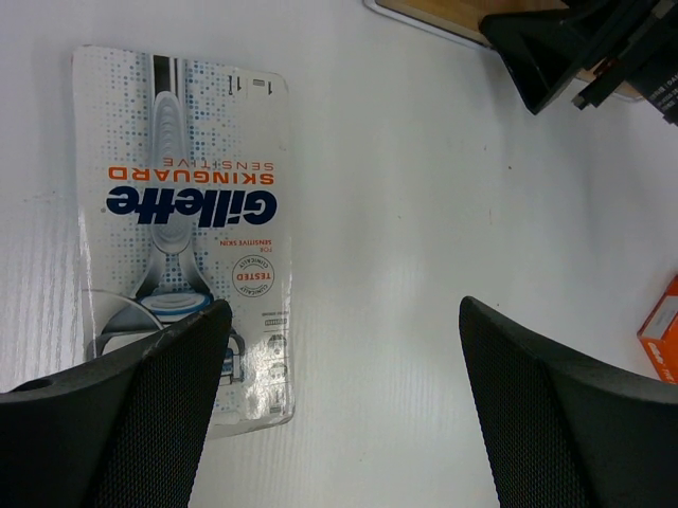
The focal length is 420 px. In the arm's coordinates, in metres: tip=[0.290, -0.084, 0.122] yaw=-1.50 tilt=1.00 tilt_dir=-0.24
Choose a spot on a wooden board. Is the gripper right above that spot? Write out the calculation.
Wooden board: pixel (456, 16)
Going straight down, the gripper lands at: (272, 296)
Offset right in the image ≈ 0.134 m
Offset up in the image ≈ 0.199 m
Image right, in the arm's axes = (cos(yaw), sin(yaw)) = (cos(-1.50), sin(-1.50)) = (0.071, -0.997)
Image up, in the arm's axes = (-sin(yaw), cos(yaw)) = (0.997, 0.071)
Move = offset right × image right + offset up × image up = 0.134 × (0.071, -0.997) + 0.199 × (0.997, 0.071) = (0.208, -0.119) m
Goal = tip + move = (0.290, -0.084) + (0.208, -0.119) = (0.498, -0.203) m
Length of the move = √(0.208² + (-0.119)²) = 0.240 m
Lined up (within 0.02 m)? 0.240 ≥ 0.02, so no
